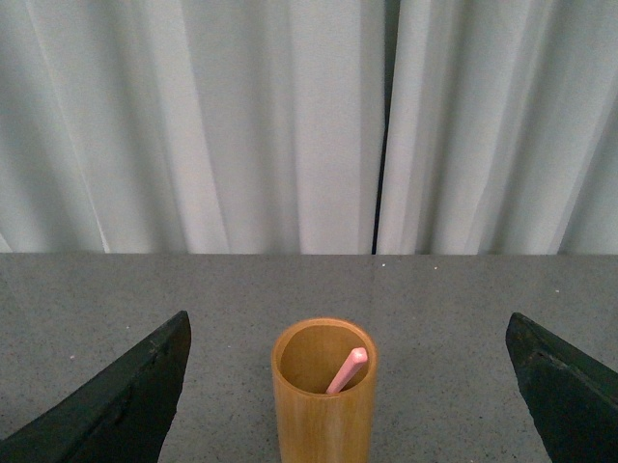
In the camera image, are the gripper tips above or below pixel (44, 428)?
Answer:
Above.
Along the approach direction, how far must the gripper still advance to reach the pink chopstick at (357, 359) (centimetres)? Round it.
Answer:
6
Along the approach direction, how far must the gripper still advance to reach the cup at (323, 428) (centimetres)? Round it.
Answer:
9
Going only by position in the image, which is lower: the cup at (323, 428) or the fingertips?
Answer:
The cup at (323, 428).
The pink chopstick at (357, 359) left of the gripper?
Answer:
No.
